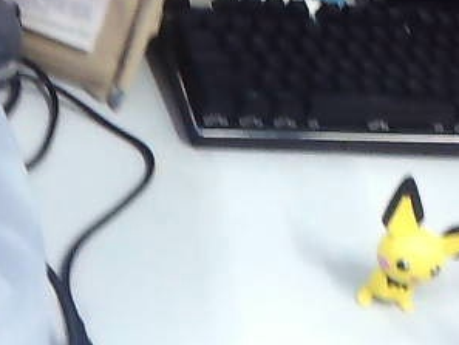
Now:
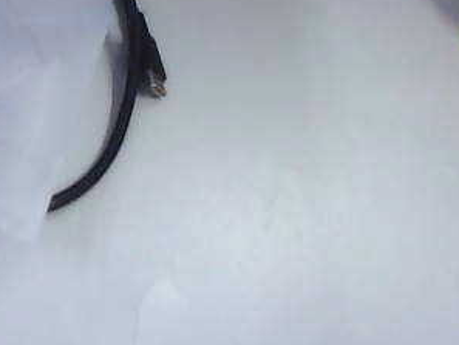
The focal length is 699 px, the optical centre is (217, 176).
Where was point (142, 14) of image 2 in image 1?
[82, 320]
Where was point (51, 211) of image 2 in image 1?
out of view
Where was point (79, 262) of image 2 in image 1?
out of view
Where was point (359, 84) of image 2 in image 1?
out of view
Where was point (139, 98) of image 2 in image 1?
out of view
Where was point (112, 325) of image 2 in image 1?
out of view
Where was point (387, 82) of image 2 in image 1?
out of view
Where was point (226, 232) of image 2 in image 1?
out of view
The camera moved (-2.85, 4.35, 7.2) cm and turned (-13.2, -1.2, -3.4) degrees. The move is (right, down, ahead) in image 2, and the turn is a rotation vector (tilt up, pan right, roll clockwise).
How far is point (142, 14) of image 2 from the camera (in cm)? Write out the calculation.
Match in image 1: (82, 320)
Lens distortion: small
Corrected for the turn = (82, 320) rotated by (13.2, 1.2, 3.4) degrees = (96, 149)
Disparity in y = 149 - 14 = 135 px
Pixels from centre = 149 - 176 = -27 px
Depth = (focal length · move down - pixels from centre · move ahead) / disparity = (699 · 4.35 - (-27) · 7.2) / 135 = (3040.65 - (-194.4)) / 135 = 3235.05 / 135 = 24.0 cm
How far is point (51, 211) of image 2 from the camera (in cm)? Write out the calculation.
Match in image 1: out of view, so can't triangulate
Depth ≈ 19.7 cm
